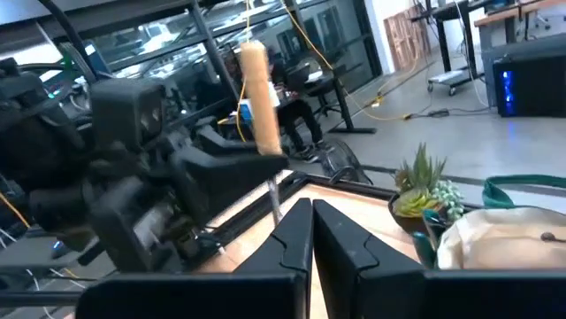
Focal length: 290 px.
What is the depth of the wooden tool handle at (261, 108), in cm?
20.2
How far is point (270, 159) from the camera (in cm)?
21.2
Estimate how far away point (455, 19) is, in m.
3.148
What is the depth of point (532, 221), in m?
0.281
